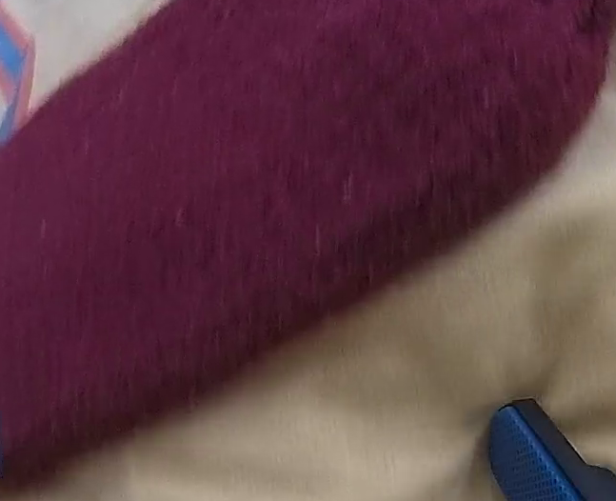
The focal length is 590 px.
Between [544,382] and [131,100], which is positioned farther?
[131,100]

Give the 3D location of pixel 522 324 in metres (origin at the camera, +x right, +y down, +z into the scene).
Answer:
(0.039, 0.013, 0.100)

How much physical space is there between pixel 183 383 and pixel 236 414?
0.045ft

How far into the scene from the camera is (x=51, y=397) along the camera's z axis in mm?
137

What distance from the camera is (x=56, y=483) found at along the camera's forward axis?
136mm

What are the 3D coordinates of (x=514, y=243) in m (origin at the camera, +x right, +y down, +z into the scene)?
(0.039, -0.001, 0.107)

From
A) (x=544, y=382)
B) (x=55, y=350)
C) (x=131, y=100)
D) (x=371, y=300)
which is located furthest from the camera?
(x=131, y=100)

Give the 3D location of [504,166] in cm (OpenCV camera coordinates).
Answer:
(3.7, -1.6, 10.6)

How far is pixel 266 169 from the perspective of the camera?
0.13 meters

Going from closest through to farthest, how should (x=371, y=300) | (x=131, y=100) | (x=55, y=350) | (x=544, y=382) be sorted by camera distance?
(x=544, y=382) → (x=371, y=300) → (x=55, y=350) → (x=131, y=100)

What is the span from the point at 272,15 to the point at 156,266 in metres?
0.08

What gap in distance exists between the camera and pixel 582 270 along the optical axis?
0.10 metres

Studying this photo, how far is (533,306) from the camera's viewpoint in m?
0.10

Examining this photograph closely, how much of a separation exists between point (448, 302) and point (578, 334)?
0.03 metres

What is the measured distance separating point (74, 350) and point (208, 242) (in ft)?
0.15

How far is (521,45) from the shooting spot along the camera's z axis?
11.1cm

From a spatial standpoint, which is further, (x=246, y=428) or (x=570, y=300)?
(x=246, y=428)

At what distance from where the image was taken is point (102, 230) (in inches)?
6.11

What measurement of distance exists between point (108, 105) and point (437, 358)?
0.14 m

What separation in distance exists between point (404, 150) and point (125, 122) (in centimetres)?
9.8

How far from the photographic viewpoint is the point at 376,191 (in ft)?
0.38

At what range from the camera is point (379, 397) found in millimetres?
108
